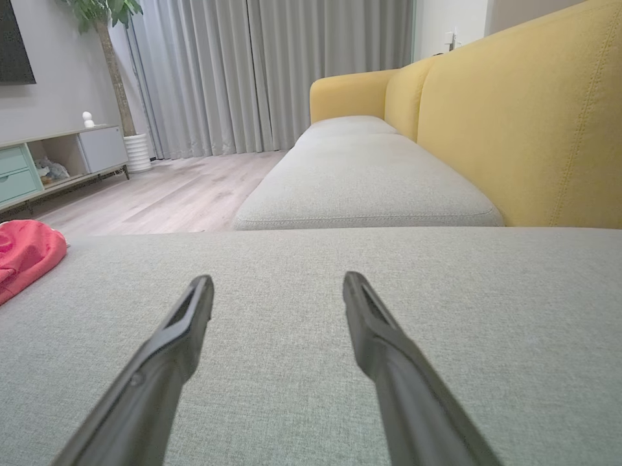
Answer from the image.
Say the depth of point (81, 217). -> 1.92 meters
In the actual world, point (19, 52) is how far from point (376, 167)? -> 2.83 meters
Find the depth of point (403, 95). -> 1.88 meters
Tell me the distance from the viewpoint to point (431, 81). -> 1.36 meters
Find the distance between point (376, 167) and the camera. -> 0.87 meters
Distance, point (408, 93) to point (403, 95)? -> 0.16 meters
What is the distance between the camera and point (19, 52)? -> 2.11 meters
